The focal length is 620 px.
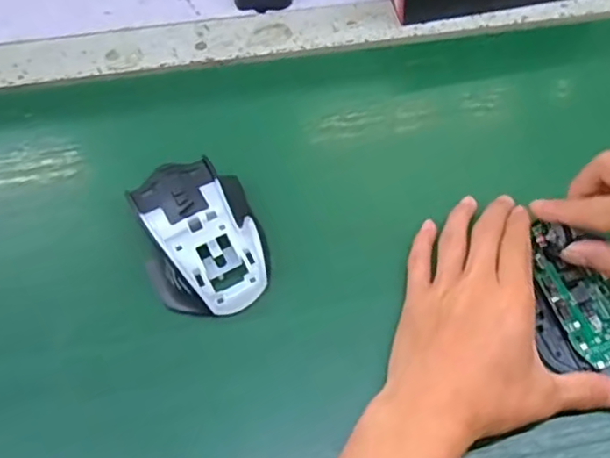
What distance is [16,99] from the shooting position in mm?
501

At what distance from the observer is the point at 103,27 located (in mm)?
536

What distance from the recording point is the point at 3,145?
1.570 ft

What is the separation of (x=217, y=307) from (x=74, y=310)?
0.098 m

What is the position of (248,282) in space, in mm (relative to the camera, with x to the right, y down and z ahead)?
(-34, 33, 397)

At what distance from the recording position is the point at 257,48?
51.0cm

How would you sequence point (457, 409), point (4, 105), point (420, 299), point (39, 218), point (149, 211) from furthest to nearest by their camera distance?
1. point (4, 105)
2. point (39, 218)
3. point (149, 211)
4. point (420, 299)
5. point (457, 409)

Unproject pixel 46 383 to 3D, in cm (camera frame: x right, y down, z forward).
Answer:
(-15.1, 9.1, 39.2)

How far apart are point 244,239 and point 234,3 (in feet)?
0.830

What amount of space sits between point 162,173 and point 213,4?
195 mm

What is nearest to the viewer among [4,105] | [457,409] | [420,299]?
[457,409]

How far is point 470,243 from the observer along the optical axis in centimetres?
37.6

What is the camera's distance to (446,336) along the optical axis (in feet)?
1.079

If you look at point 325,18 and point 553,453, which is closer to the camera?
point 553,453

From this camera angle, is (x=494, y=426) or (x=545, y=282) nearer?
(x=494, y=426)

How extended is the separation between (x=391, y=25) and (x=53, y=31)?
0.285 meters

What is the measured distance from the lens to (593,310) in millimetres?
369

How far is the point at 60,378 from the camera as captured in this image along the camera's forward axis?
0.394 meters

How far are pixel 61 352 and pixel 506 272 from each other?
274mm

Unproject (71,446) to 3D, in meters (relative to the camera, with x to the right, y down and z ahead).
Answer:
(-0.130, 0.122, 0.374)

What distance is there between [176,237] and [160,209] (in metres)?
0.024

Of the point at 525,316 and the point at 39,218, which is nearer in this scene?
the point at 525,316

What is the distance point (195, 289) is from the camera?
387 millimetres
